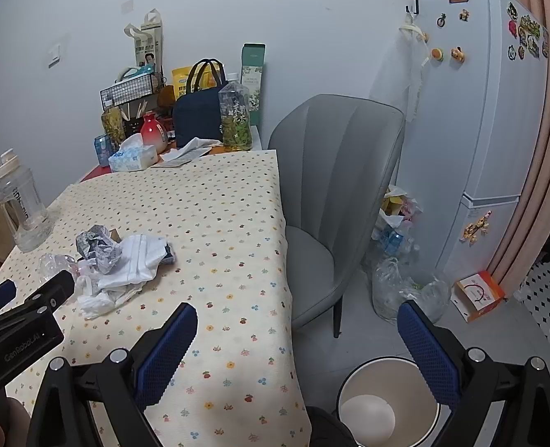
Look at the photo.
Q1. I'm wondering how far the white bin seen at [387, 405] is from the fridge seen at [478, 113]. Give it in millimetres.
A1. 1014 millimetres.

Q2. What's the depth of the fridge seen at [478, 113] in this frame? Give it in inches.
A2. 24 inches.

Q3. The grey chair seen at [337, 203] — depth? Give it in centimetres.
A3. 72 centimetres.

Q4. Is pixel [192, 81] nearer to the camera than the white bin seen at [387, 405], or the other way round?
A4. The white bin seen at [387, 405].

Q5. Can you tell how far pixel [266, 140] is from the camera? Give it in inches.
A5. 45 inches.

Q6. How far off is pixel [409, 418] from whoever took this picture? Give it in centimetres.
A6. 46 centimetres.

